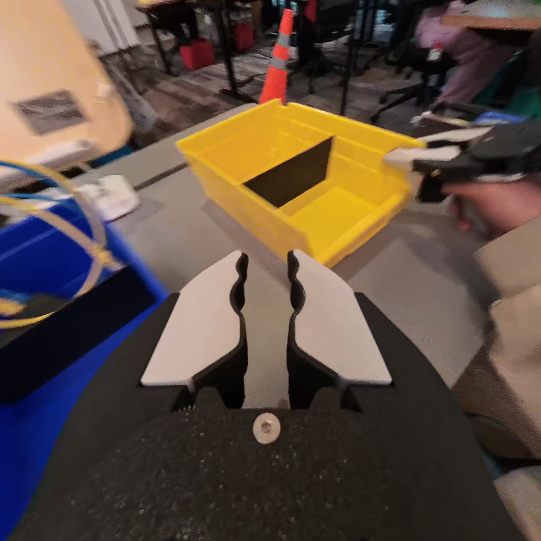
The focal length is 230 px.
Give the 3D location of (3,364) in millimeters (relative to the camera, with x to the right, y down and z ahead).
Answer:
(-252, 89, 214)

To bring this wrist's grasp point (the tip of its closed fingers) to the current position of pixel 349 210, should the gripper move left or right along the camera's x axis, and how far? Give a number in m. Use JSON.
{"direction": "right", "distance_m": 0.131}

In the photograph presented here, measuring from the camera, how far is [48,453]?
21.9 cm

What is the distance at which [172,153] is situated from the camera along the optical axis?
1.824ft

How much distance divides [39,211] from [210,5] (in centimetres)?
291.3

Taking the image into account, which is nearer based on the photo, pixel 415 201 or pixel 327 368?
pixel 327 368

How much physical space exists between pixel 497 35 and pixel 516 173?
1501 millimetres

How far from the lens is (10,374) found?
8.83 inches

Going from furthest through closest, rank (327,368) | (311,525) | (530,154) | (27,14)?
(27,14) → (530,154) → (327,368) → (311,525)

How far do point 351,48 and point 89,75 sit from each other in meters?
1.704

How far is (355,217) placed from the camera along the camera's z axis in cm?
35.9

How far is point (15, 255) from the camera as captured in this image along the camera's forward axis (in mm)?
281

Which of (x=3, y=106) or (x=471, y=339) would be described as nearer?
(x=471, y=339)

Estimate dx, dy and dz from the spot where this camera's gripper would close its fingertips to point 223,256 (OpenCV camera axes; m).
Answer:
(-0.070, -0.011, 0.201)

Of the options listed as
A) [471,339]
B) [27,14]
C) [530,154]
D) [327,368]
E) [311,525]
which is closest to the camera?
[311,525]

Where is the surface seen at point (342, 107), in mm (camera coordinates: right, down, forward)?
(520, -1178, 1641)

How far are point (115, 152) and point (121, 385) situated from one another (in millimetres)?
2284

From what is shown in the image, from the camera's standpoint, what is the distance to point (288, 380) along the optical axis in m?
0.233

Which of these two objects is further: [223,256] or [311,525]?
[223,256]

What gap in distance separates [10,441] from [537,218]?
1.704ft

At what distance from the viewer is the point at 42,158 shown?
29.9cm

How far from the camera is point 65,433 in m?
0.052

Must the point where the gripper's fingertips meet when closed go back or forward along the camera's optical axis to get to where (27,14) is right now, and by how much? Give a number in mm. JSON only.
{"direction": "forward", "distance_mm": 136}

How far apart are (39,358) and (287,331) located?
0.860 feet

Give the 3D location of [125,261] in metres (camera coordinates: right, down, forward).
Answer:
(-0.205, -0.013, 0.321)

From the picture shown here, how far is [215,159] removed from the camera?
1.309 ft

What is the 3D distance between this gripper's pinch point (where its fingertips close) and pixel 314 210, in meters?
0.262
